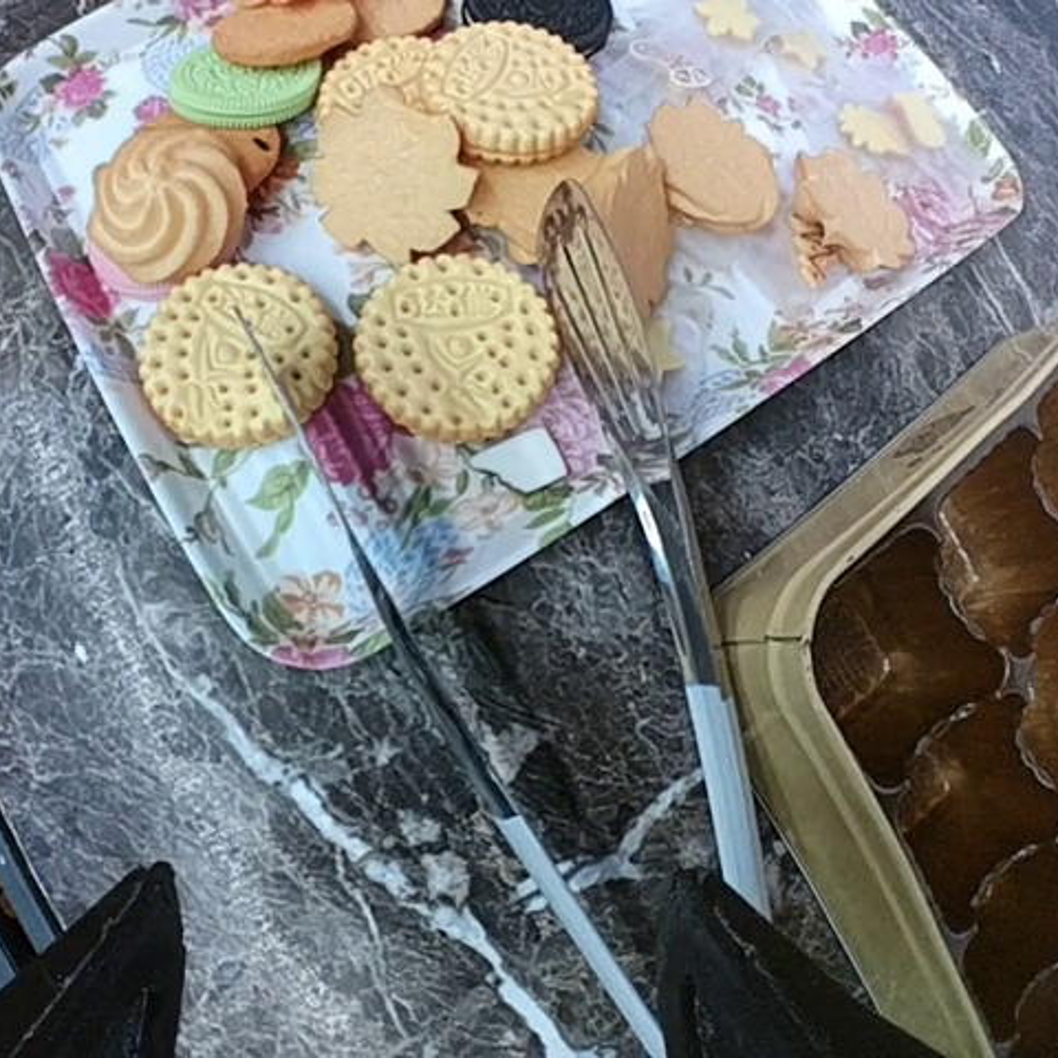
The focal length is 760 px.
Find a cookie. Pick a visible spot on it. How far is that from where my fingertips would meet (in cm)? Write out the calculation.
Where the fingertips would meet: at (421, 913), depth ≈ 9.4 cm
Cookie: at (455, 336), depth ≈ 17.2 cm
Ahead = object depth - fingertip depth = 17.2 - 9.4 = 7.8 cm
Right of the fingertips ≈ 0.8 cm
Down from the fingertips ≈ -9.7 cm
Distance = √(ahead² + right² + down²) = √(7.8² + 0.8² + (-9.7)²) = 12.5 cm
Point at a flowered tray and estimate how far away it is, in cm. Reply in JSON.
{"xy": [446, 516], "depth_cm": 17.7}
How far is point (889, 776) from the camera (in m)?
0.125
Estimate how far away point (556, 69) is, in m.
0.171
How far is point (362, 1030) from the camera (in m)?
0.159
